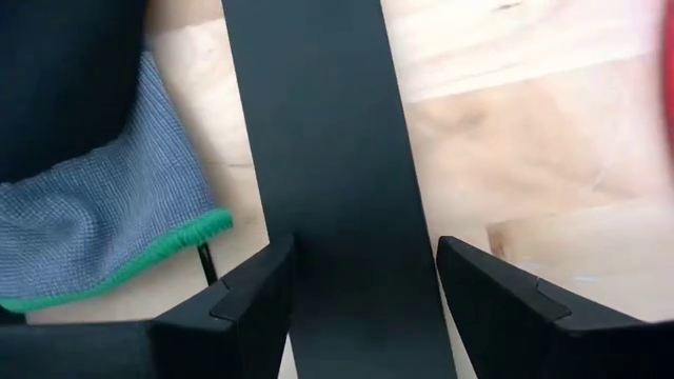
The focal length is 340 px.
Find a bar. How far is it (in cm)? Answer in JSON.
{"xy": [316, 158], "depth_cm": 11.1}
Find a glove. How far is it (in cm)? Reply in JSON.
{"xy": [105, 226], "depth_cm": 10.8}
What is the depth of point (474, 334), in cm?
8.3
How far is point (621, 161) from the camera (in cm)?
10.3
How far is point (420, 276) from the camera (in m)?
0.108
